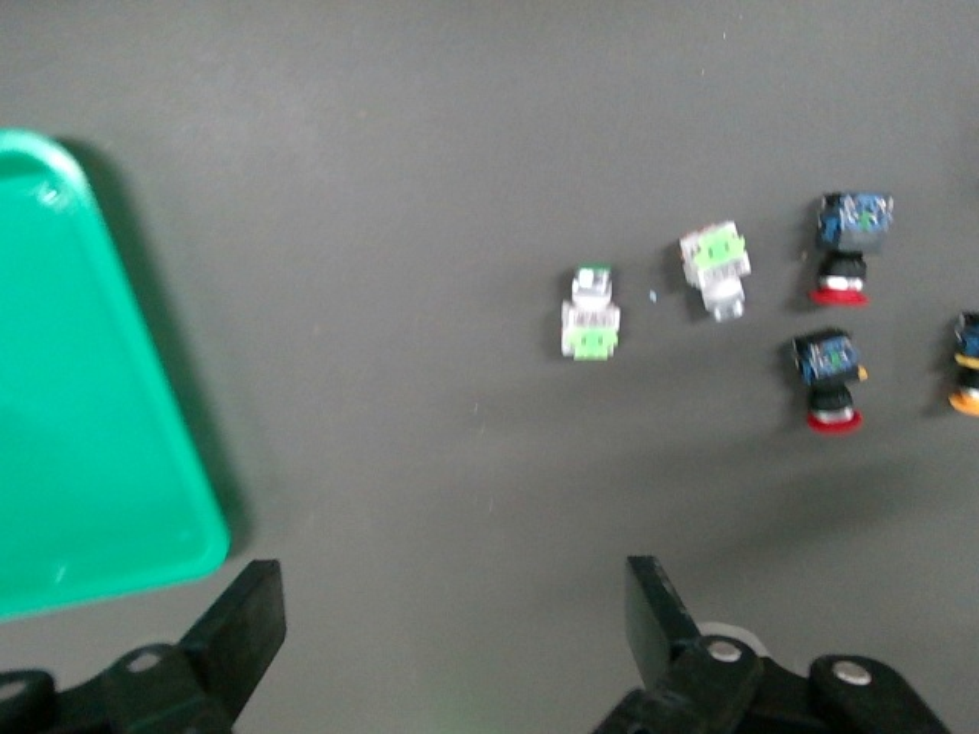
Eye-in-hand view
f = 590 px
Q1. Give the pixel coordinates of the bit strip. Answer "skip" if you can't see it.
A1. skip

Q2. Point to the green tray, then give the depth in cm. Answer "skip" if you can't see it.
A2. (77, 430), 44.4cm

